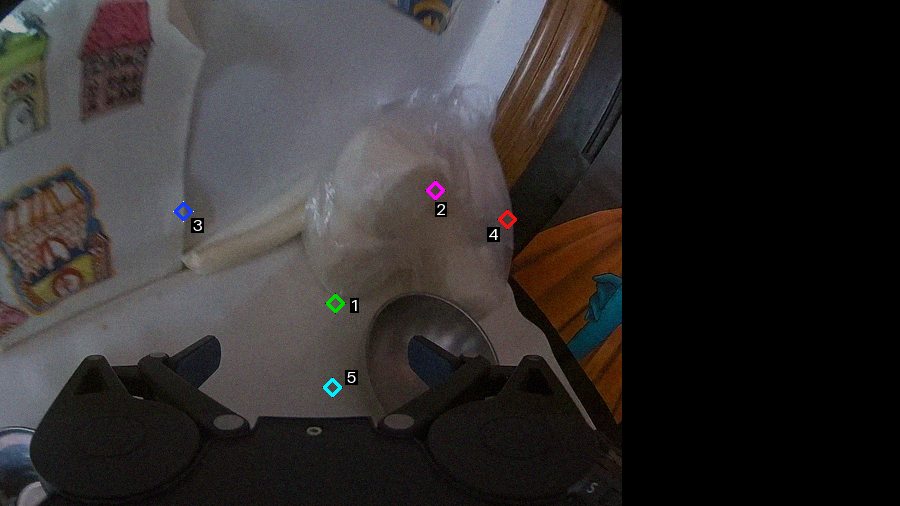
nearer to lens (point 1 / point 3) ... Point 3.
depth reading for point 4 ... 176 millimetres.
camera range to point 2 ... 180 millimetres.
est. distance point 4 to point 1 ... 160 millimetres.
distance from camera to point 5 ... 207 millimetres.
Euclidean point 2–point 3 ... 178 millimetres.
